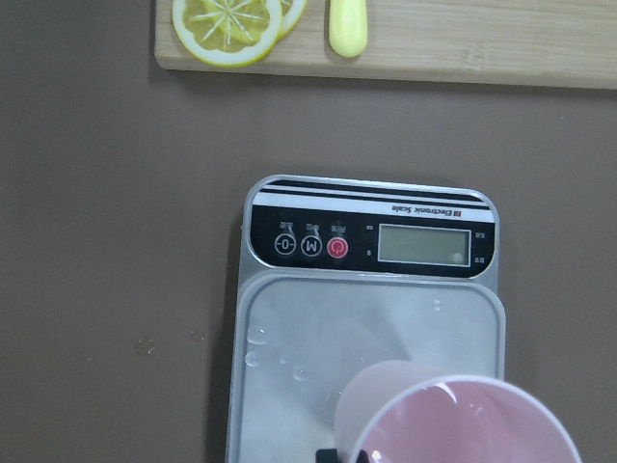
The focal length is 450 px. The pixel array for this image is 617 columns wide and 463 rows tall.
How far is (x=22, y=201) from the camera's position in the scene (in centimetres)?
25.2

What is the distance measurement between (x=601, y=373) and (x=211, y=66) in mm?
297

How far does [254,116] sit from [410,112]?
0.315ft

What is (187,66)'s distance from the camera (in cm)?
24.6

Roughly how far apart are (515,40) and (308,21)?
0.414 feet

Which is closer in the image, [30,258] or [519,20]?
[30,258]

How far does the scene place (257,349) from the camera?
0.22 metres

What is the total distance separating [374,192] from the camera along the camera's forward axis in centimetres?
24.9

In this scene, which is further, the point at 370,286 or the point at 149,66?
the point at 149,66

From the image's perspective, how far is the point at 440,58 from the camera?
0.27 metres

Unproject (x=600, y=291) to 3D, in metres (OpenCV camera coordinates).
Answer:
(0.183, 0.036, 0.282)

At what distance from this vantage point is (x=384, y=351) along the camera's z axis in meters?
0.23

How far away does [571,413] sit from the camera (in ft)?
0.90

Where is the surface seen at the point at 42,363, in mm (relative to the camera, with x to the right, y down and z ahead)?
(-147, 71, 246)

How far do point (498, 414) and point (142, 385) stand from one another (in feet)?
0.61

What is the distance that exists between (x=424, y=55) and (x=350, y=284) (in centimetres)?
14.3

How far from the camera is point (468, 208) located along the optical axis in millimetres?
254

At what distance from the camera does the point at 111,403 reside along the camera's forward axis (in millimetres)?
248

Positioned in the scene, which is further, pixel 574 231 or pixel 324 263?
pixel 574 231

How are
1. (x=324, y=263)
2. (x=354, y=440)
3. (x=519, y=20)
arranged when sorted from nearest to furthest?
(x=354, y=440) → (x=324, y=263) → (x=519, y=20)

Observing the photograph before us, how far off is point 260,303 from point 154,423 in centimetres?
9.9

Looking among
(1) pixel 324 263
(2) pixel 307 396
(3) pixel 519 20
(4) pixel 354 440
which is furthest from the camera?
(3) pixel 519 20

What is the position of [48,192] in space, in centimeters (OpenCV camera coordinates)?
(-14.7, -2.4, 25.3)
